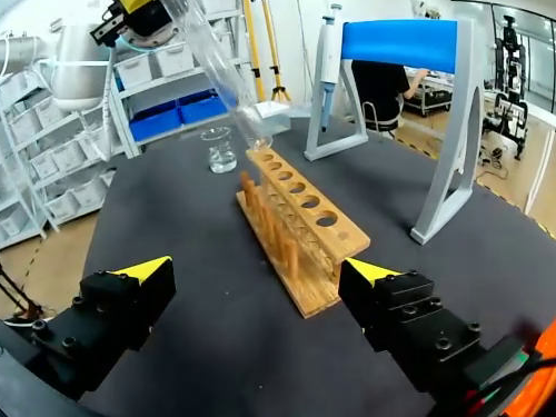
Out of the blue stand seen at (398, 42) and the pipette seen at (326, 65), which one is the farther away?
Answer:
the pipette
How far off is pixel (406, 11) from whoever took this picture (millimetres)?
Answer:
2371 millimetres
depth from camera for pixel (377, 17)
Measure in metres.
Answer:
2.282 metres
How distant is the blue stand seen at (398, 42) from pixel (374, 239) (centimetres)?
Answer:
26.6 centimetres
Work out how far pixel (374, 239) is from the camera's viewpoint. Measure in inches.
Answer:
11.5 inches
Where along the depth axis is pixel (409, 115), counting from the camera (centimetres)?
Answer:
267.6 centimetres
